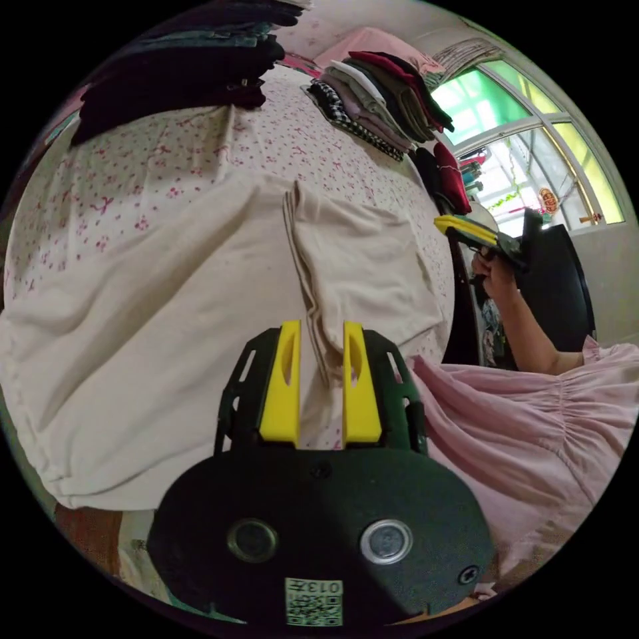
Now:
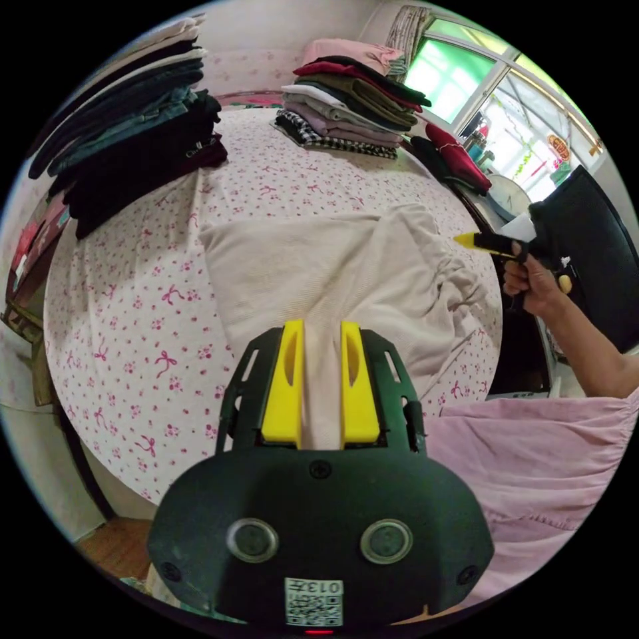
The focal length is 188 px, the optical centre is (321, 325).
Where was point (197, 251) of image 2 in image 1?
[226, 185]
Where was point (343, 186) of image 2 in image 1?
[360, 172]
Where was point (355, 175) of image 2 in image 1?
[369, 166]
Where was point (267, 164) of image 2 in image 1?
[299, 126]
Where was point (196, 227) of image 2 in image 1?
[226, 161]
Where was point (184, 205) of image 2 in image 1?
[212, 134]
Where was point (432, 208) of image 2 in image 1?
[419, 216]
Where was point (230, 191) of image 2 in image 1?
[264, 138]
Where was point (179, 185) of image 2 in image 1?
[207, 113]
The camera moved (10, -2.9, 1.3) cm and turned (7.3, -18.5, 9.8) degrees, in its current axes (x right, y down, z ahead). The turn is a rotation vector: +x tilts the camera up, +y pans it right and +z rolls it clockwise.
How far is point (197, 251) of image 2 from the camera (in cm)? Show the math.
Match in image 1: (226, 185)
Lens distortion: too large to triangulate
Depth ≈ 22.7 cm
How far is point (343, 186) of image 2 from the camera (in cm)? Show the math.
Match in image 1: (360, 172)
Lens distortion: too large to triangulate
Depth ≈ 34.9 cm
